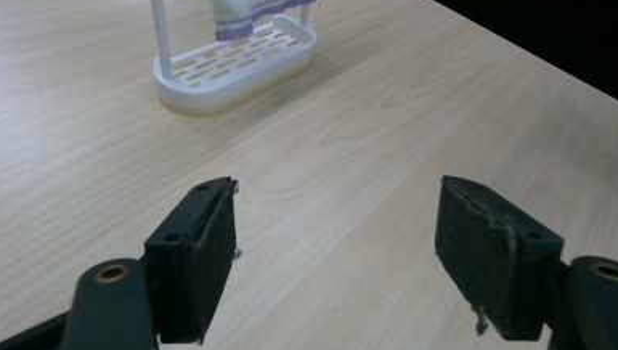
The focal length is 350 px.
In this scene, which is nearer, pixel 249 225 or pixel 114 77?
pixel 249 225

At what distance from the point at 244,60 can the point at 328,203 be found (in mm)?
162

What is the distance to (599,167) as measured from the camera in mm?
340

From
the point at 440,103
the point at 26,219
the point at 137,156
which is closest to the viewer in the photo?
the point at 26,219

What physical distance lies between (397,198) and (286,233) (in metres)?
0.09

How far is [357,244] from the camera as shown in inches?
9.42

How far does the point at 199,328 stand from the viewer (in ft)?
0.22

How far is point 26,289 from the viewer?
185 millimetres

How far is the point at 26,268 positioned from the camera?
19.2 cm

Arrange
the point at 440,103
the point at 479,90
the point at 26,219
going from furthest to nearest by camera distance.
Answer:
the point at 479,90 → the point at 440,103 → the point at 26,219

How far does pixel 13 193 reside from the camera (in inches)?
8.55

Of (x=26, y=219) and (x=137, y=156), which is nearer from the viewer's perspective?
(x=26, y=219)

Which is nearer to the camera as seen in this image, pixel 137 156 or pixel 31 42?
pixel 137 156

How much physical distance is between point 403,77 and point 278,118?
158 mm

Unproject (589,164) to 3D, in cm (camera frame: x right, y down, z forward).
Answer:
(27.7, -1.0, 33.9)

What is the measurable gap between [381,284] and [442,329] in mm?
45

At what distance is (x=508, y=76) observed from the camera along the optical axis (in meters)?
0.42

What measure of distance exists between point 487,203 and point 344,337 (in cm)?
14.9

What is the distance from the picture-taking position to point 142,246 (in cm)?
21.1

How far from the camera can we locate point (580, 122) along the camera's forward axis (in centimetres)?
38.3

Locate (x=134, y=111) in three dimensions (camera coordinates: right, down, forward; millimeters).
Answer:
(-140, -51, 277)

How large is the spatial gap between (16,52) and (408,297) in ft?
1.21

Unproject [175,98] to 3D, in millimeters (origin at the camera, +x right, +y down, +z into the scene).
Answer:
(-104, -60, 272)
